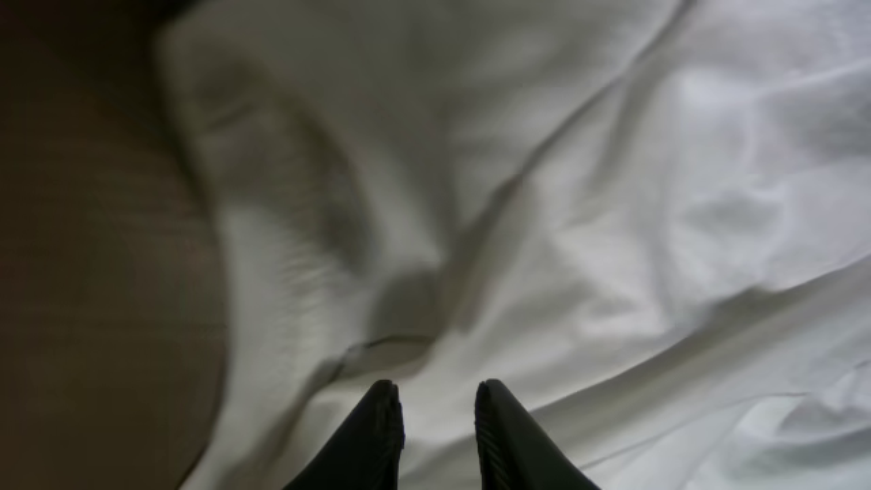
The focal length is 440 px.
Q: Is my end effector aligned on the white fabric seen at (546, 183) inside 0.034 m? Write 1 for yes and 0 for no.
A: 0
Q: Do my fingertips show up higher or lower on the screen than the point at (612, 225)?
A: lower
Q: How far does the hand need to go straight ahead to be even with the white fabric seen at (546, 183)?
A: ~0.04 m
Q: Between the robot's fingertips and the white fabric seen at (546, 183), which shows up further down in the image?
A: the robot's fingertips
